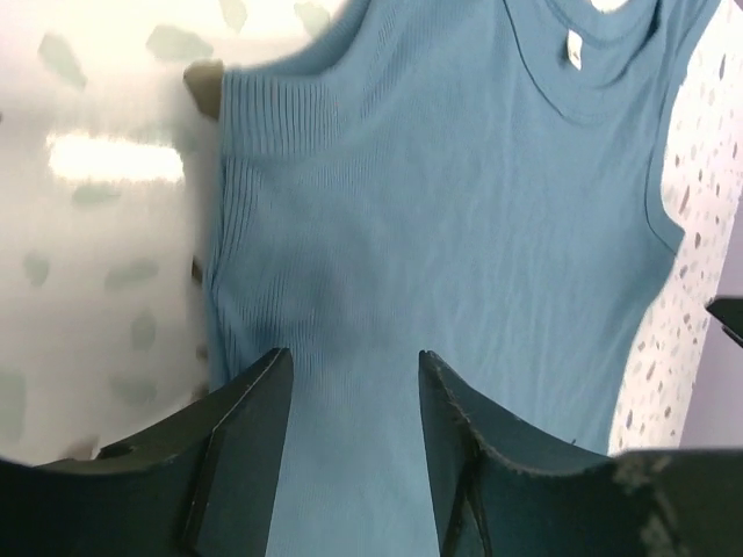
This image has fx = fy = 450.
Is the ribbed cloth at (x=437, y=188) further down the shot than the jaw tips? no
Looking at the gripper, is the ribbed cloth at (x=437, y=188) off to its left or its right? right
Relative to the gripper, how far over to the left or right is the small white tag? 11.3 cm to the right
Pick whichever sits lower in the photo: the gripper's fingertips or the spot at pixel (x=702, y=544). the spot at pixel (x=702, y=544)
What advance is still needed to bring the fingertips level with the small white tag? about 17.3 cm
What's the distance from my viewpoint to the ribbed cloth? about 19.6 cm
